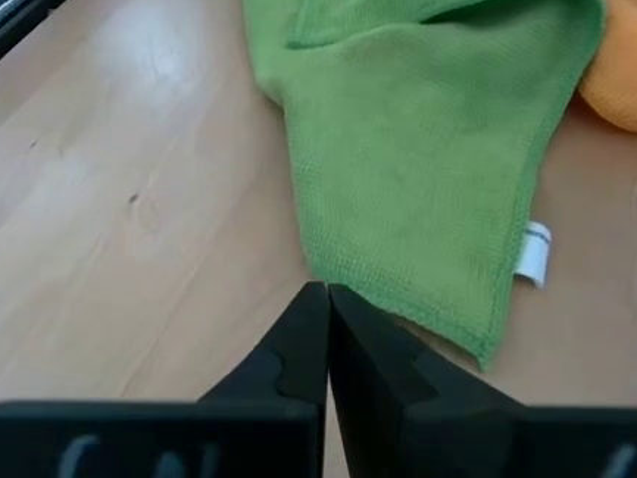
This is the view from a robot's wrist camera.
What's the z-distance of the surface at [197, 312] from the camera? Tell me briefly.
6.6 in from the camera.
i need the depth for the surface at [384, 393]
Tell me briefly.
Looks like 2.5 in.
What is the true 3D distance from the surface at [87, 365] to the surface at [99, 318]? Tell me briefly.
Around 0.7 in.
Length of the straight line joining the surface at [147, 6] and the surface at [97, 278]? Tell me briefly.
About 7.7 in, straight-line.
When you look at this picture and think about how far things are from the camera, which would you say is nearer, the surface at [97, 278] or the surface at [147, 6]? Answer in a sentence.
The surface at [97, 278] sits closer.
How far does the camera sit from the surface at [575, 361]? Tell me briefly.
Maybe 5.9 in.
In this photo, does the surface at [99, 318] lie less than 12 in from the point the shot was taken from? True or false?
true
